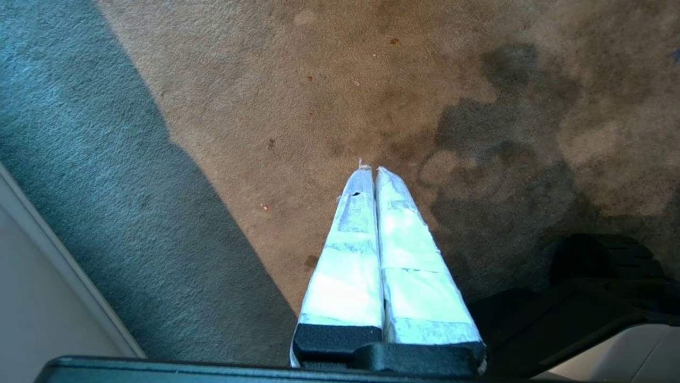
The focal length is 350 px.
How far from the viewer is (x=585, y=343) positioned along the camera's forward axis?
0.282 m

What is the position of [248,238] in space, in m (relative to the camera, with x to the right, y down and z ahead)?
(-0.142, 0.065, 0.540)

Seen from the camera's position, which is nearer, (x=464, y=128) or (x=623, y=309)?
(x=623, y=309)

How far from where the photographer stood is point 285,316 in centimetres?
57.0

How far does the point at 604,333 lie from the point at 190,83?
549mm

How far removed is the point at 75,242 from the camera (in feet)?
1.829

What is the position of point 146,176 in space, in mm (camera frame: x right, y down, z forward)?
(-294, -31, 524)

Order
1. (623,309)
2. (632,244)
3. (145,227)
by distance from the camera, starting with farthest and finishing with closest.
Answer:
(145,227), (632,244), (623,309)

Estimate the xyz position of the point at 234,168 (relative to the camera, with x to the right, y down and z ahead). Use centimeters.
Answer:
(-15.7, -4.2, 51.5)

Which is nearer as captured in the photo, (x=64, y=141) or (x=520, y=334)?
(x=520, y=334)

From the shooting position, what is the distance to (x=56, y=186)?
1.759 ft

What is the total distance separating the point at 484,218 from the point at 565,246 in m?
0.120

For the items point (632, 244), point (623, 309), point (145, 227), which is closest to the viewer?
point (623, 309)

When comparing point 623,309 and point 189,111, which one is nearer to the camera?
point 623,309

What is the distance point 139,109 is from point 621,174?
70.8 cm

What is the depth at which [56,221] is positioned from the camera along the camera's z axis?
1.805 feet

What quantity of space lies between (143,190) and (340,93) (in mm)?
335

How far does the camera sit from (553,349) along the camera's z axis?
29.7cm

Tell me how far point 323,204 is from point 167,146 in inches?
9.76

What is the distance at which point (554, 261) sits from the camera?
1.697ft

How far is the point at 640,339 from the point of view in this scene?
0.897ft

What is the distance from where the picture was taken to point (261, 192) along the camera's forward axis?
522 mm

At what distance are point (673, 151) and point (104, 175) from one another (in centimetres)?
83.6
